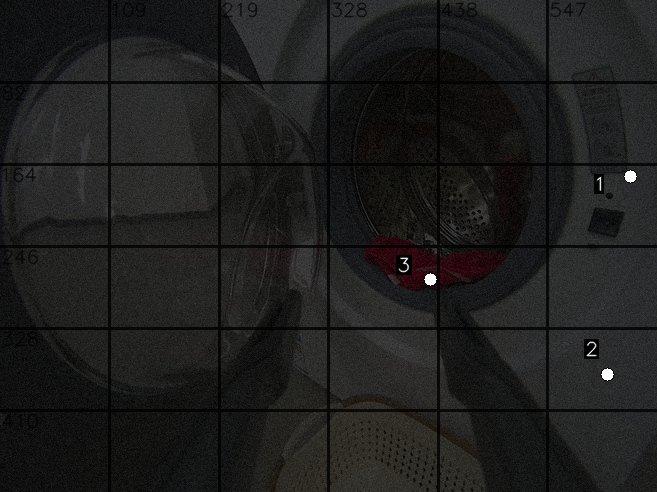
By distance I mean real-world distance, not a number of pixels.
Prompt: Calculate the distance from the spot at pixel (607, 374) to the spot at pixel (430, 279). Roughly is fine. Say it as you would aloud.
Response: Twenty-one centimetres.

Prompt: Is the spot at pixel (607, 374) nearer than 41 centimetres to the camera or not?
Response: Yes.

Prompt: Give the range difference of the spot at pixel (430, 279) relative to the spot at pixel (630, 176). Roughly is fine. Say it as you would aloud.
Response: Twenty-one centimetres.

